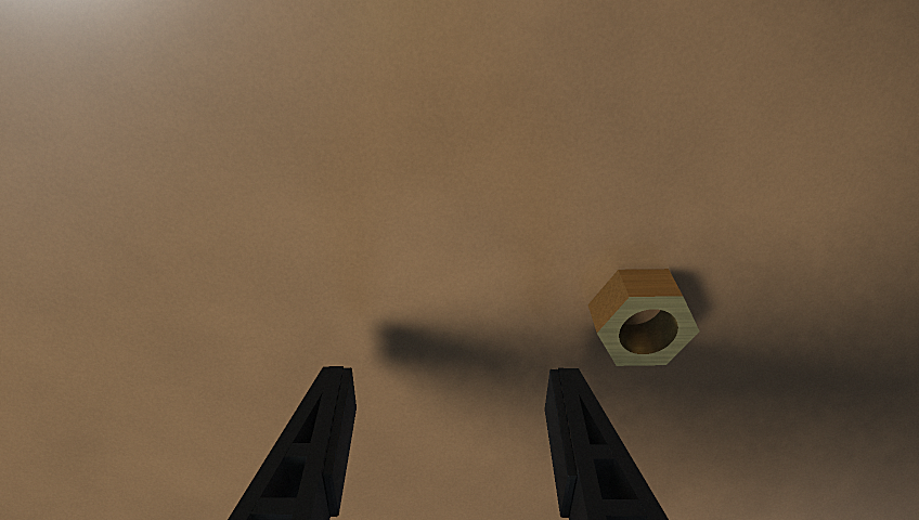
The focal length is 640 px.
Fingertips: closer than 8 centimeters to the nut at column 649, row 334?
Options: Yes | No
Yes
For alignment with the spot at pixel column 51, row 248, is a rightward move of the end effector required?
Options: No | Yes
No
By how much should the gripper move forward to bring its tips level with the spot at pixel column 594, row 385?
0.017 meters
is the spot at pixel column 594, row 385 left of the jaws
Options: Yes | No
No
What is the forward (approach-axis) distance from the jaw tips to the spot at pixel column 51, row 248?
0.015 meters
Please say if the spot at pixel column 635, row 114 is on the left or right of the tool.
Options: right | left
right
